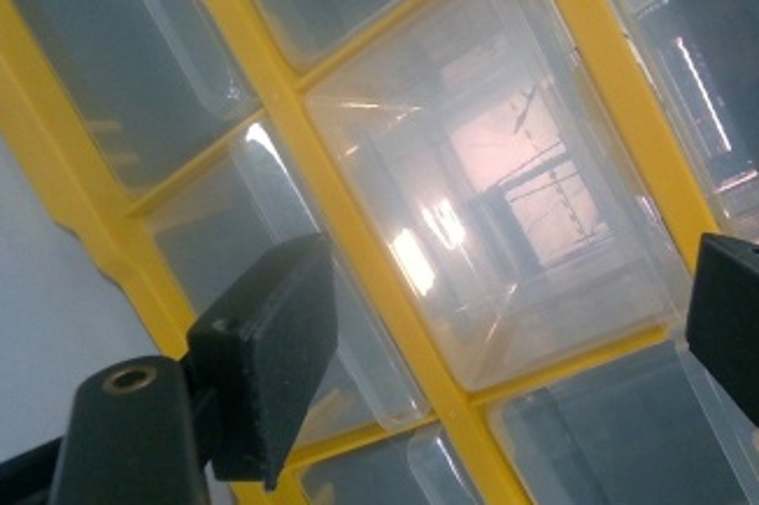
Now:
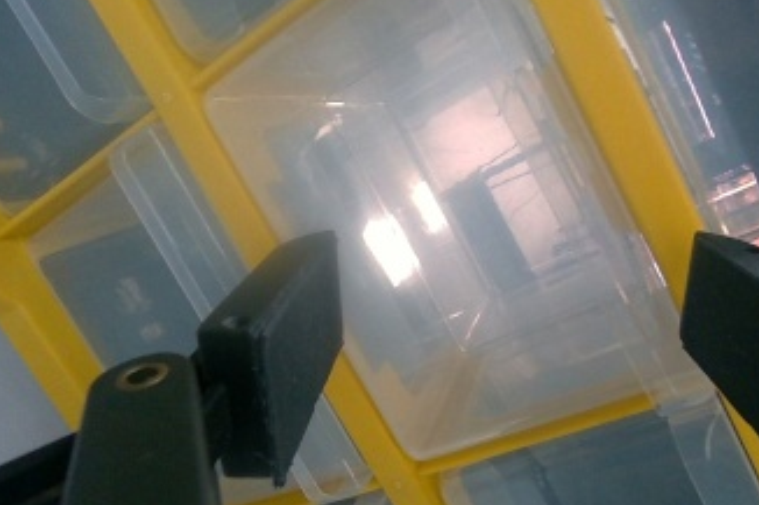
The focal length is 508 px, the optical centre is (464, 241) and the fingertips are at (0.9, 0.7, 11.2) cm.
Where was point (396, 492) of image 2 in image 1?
[451, 421]
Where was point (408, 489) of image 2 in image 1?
[461, 419]
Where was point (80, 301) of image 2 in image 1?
[186, 268]
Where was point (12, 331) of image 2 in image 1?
[133, 291]
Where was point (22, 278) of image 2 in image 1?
[142, 249]
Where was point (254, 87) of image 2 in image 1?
[341, 91]
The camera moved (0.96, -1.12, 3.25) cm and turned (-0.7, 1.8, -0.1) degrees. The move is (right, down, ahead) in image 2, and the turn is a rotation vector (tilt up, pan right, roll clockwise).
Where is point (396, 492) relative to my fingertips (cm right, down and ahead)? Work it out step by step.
Same point in image 1: (451, 421)
Lens distortion: small
Corrected for the turn = (451, 421) rotated by (0.7, -1.8, 0.1) degrees = (435, 414)
Shift in y = 414 - 492 = -78 px
Pixels from centre = 414 - 241 = 173 px
Depth = (focal length · move down - pixels from centre · move ahead) / shift = (508 · (-1.12) - 173 · 3.25) / (-78) = (-568.96 - 562.25) / (-78) = -1131.21 / (-78) = 14.5 cm
Right of the camera = (x - centre x) · depth / focal length = (396 - 464) · 14.5 / 508 = -1.9 cm
Down from the camera = (y - centre y) · depth / focal length = (492 - 241) · 14.5 / 508 = 7.2 cm
Offset = (right, down, depth) - fingertips = (-1.9, 7.2, 14.5) - (0.9, 0.7, 11.2) = (-2.8, 6.5, 3.3) cm
Between the fingers? no
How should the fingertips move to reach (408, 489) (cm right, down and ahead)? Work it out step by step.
Same point in image 1: (461, 419)
Lens distortion: small
Corrected for the turn = (461, 419) rotated by (0.7, -1.8, 0.1) degrees = (445, 412)
Shift in y = 412 - 489 = -77 px
Pixels from centre = 412 - 241 = 171 px
Depth = (focal length · move down - pixels from centre · move ahead) / shift = (508 · (-1.12) - 171 · 3.25) / (-77) = (-568.96 - 555.75) / (-77) = -1124.71 / (-77) = 14.6 cm
Right of the camera = (x - centre x) · depth / focal length = (408 - 464) · 14.6 / 508 = -1.6 cm
Down from the camera = (y - centre y) · depth / focal length = (489 - 241) · 14.6 / 508 = 7.1 cm
Offset = (right, down, depth) - fingertips = (-1.6, 7.1, 14.6) - (0.9, 0.7, 11.2) = (-2.5, 6.4, 3.4) cm
Between the fingers? no
